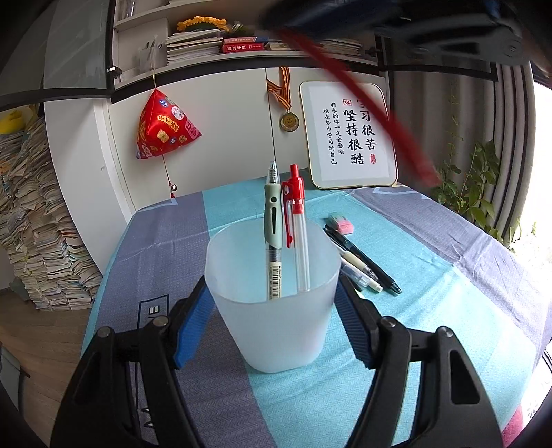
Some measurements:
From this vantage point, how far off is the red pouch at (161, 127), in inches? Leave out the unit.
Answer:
16.2
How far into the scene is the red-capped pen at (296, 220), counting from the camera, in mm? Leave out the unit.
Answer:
122
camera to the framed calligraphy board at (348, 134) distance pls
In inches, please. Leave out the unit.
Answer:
15.1
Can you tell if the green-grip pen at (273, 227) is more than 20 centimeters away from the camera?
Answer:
No.
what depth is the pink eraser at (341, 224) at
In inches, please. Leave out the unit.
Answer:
10.9
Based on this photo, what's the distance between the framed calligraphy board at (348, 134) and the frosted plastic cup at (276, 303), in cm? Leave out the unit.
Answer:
39.8
